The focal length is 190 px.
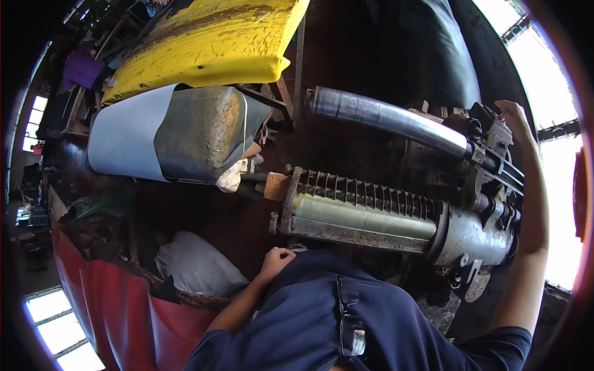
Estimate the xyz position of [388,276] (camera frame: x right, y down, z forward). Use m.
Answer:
(0.649, 0.593, 1.171)

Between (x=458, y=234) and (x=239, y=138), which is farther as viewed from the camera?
(x=239, y=138)

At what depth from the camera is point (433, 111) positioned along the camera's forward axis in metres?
0.508

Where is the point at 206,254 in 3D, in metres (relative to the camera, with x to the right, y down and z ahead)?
(-0.626, 0.417, 1.156)

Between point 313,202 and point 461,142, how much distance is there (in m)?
0.246

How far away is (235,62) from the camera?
482mm

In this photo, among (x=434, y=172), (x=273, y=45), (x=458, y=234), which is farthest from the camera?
(x=273, y=45)

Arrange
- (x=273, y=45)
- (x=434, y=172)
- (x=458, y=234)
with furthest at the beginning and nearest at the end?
(x=273, y=45) > (x=434, y=172) > (x=458, y=234)

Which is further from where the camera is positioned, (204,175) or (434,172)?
(204,175)

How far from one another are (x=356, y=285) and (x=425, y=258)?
0.147m

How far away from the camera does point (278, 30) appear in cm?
46.6

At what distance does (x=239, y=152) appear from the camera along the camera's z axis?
58.9cm

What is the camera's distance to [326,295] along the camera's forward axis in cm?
23.0

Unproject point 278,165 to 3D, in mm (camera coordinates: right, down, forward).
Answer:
(-135, -191, 1277)

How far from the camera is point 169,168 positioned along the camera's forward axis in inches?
20.03

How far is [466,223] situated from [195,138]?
2.243 ft

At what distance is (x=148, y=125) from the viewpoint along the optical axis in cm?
46.0

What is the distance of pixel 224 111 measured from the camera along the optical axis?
1.617 ft

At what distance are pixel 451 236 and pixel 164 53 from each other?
1.142m

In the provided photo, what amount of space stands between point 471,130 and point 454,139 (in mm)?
166

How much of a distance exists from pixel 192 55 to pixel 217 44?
10.9 cm

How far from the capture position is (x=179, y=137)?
48.0 centimetres

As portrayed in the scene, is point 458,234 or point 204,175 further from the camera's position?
point 204,175
